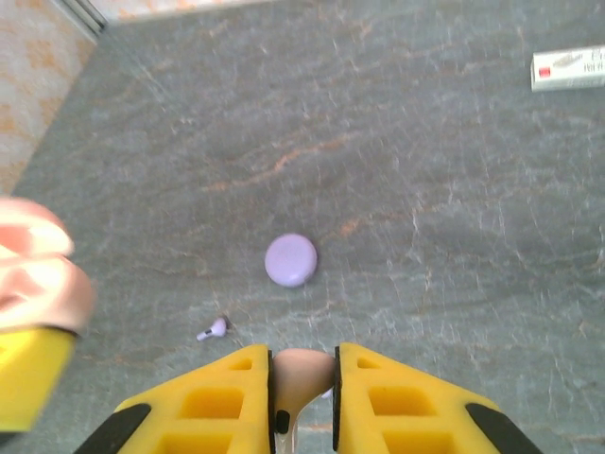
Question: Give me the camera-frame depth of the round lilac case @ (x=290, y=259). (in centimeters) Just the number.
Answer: 33.3

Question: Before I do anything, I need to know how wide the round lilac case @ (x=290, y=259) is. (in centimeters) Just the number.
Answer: 4.9

